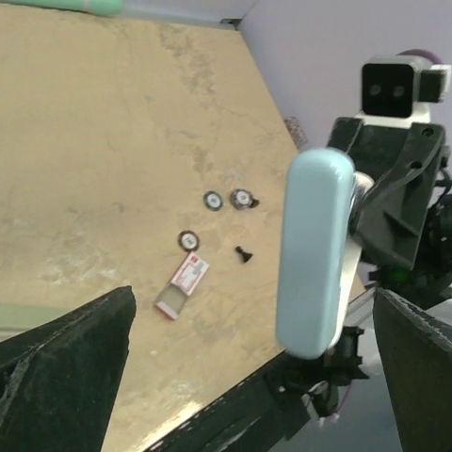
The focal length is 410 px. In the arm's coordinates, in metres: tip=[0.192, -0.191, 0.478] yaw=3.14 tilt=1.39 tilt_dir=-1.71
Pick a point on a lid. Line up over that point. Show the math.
Lid: pixel (314, 255)
Spot straight below the gripper: (25, 401)
Offset right in the image ≈ 0.039 m
Offset up in the image ≈ 0.030 m
Image right, in the arm's axes = (cos(yaw), sin(yaw)) = (cos(3.14), sin(3.14)) = (-1.000, 0.002)
Image up, in the arm's axes = (-sin(yaw), cos(yaw)) = (-0.002, -1.000)
Move = offset right · image right + offset up · image up = 0.039 · (-1.000, 0.002) + 0.030 · (-0.002, -1.000) = (-0.039, -0.030) m
Target = tip + move = (0.192, -0.191) + (-0.039, -0.030) = (0.153, -0.221) m
Length of the move = √((-0.039)² + (-0.030)²) = 0.049 m
Lined up to begin with (within 0.02 m)? 0.049 ≥ 0.02, so no
